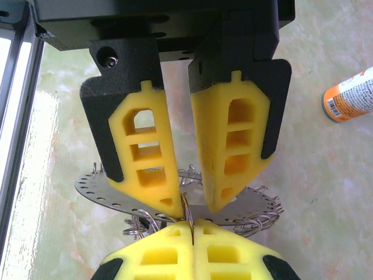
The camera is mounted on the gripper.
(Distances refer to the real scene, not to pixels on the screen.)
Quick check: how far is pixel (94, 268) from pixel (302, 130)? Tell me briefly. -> Best guess: 299 millimetres.
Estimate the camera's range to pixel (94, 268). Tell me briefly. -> Pixel (94, 268) sits about 207 millimetres away.
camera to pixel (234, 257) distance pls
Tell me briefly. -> 72 millimetres or so.
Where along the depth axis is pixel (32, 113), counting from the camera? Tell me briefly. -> Close to 224 millimetres.
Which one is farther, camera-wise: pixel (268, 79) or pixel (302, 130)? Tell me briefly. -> That's pixel (302, 130).
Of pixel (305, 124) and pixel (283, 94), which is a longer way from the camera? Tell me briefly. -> That would be pixel (305, 124).
